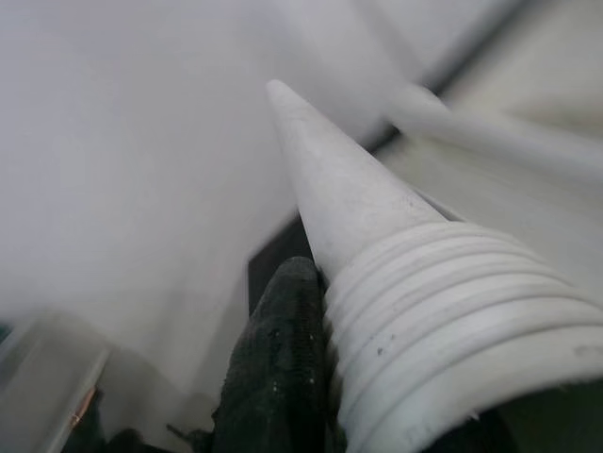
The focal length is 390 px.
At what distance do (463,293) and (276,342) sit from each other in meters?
0.033

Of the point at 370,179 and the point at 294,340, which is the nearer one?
the point at 294,340

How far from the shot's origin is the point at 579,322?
2.55 inches

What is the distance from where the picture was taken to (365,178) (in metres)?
0.094

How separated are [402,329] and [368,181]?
0.040m

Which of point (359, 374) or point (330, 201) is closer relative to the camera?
point (359, 374)

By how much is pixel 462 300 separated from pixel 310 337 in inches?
1.07

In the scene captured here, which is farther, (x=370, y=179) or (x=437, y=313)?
(x=370, y=179)

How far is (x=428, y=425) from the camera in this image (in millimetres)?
62

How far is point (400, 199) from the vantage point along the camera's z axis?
0.288 feet

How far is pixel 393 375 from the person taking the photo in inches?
2.56

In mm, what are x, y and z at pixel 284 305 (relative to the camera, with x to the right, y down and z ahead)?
(-4, 14, 69)

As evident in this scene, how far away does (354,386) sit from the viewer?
0.212 ft

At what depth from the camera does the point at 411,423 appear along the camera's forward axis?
0.206 feet

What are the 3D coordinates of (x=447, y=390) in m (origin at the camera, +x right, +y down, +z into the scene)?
(0.023, 0.027, 0.063)

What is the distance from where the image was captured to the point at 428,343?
66 mm

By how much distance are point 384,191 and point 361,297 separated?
3.2cm

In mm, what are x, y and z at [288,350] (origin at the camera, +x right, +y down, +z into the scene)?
(-3, 21, 63)

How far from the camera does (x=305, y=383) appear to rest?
6.2cm
